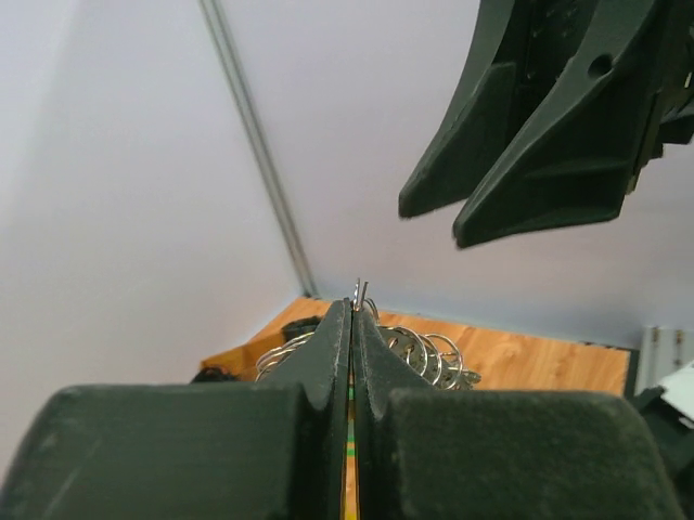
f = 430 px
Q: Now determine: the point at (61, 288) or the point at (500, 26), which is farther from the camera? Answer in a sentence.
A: The point at (61, 288) is the farther one.
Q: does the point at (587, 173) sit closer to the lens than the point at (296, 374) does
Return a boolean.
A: False
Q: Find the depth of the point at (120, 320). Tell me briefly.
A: About 73.8 cm from the camera.
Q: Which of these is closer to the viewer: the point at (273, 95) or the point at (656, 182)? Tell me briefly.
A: The point at (656, 182), by the look of it.
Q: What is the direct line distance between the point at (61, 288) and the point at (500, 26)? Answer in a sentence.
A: I'd say 72.4 cm.
